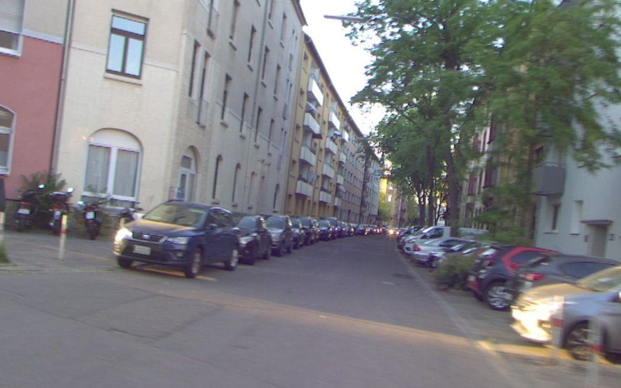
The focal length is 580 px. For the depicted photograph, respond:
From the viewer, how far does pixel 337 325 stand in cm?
909

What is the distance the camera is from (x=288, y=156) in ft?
147

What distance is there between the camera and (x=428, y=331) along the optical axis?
9.62 meters

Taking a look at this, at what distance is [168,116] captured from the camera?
20406 mm

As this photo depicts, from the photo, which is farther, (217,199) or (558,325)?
(217,199)

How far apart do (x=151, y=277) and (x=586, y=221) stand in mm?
17845

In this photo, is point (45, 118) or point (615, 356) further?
point (45, 118)

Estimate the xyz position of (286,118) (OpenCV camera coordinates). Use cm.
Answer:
(-169, -516, 4205)

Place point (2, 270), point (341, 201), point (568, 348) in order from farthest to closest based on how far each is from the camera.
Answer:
point (341, 201), point (2, 270), point (568, 348)

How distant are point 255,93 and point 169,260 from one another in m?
22.0

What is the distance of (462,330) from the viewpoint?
10.2 m

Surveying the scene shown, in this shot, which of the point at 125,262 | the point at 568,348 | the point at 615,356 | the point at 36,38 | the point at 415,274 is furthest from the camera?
the point at 415,274

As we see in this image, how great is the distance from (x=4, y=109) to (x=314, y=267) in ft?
35.4

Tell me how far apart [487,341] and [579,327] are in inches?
60.7

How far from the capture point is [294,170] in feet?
157

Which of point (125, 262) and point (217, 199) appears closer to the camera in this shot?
point (125, 262)

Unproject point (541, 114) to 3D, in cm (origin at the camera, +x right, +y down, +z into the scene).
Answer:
(600, -199, 1502)

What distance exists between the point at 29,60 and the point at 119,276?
1011 centimetres

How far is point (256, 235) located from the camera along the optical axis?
676 inches

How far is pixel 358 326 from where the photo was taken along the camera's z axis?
9112mm

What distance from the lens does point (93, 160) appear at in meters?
19.7

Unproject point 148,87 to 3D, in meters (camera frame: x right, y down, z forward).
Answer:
(-5.47, -3.46, 20.11)

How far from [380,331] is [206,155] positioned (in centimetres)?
1659
